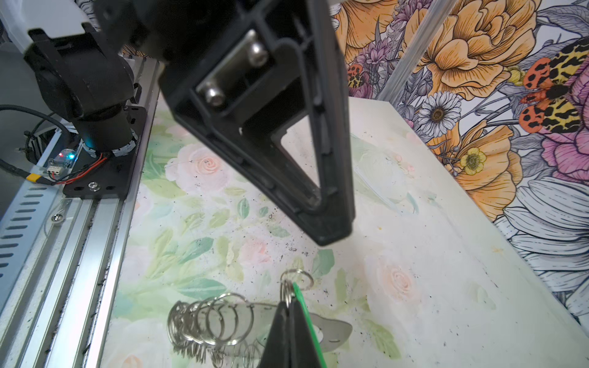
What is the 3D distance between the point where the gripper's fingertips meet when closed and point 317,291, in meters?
0.21

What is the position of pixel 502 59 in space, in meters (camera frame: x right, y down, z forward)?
(0.503, -0.292, 0.486)

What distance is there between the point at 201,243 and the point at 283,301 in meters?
0.23

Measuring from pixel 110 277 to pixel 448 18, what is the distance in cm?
93.7

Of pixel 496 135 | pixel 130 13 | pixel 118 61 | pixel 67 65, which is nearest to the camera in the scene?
pixel 130 13

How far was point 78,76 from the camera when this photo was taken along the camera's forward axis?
22.3 centimetres

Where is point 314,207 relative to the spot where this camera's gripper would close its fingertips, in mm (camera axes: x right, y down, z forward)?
(9, -45, -17)

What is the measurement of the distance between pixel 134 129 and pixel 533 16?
83.1cm

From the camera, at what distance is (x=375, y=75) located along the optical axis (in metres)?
0.72

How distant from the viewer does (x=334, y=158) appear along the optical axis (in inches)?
2.78

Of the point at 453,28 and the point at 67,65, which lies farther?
the point at 453,28

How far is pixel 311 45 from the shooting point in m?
0.06

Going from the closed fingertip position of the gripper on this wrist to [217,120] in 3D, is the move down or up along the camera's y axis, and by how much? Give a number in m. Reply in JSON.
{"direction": "up", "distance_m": 0.076}

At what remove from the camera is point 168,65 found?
7.8 centimetres

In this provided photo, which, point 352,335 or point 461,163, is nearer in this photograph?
point 352,335

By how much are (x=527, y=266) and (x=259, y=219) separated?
1.831 ft

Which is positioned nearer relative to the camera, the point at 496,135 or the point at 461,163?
the point at 496,135

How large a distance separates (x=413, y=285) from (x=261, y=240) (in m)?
0.25

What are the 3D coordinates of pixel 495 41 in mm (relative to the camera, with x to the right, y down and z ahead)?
(497, -339, 497)

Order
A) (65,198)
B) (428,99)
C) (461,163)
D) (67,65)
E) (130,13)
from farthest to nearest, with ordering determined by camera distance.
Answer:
(428,99) > (461,163) > (65,198) > (67,65) > (130,13)

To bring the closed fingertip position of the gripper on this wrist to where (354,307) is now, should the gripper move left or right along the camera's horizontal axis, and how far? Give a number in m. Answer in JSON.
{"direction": "right", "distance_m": 0.091}

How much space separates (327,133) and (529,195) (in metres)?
0.64

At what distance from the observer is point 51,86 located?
0.21m

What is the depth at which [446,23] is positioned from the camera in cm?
59.8

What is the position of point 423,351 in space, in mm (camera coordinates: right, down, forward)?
(180, 198, 275)

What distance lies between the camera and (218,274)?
26.8 cm

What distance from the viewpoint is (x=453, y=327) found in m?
0.31
